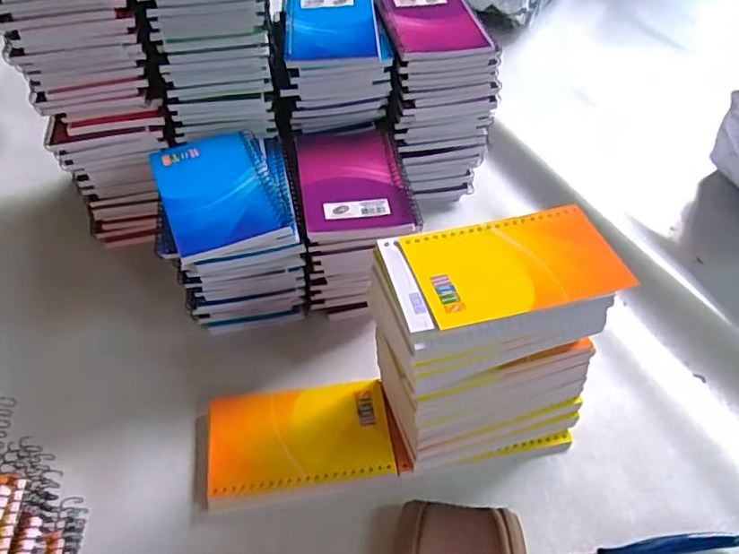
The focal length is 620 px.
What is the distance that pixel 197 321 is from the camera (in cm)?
53.8

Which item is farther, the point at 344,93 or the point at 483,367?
the point at 344,93

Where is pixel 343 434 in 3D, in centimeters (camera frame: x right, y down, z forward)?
(-1.9, 11.6, 45.5)

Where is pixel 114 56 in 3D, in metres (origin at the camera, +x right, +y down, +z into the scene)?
(-0.202, -0.175, 0.489)

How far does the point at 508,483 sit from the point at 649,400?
141 mm

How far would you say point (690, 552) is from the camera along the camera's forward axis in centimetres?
40.3

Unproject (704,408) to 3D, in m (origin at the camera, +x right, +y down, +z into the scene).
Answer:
(0.264, 0.104, 0.489)

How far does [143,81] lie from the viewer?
1.684ft

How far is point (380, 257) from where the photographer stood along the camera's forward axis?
396 mm

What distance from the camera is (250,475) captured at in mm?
434

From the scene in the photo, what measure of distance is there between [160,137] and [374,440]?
0.321 metres

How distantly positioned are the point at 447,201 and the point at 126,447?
393 millimetres

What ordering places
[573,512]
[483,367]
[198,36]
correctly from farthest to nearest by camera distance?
1. [198,36]
2. [573,512]
3. [483,367]

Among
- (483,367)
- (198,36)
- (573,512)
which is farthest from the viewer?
(198,36)

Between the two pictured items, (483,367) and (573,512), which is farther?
(573,512)

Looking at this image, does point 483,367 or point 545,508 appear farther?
point 545,508

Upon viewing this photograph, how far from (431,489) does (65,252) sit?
1.351ft

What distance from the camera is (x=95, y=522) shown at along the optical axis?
0.410m

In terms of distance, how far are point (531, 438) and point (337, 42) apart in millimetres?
365

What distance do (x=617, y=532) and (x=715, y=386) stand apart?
163 millimetres

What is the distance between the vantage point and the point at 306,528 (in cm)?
41.9

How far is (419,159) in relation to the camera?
0.630m

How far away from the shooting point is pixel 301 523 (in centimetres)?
42.1
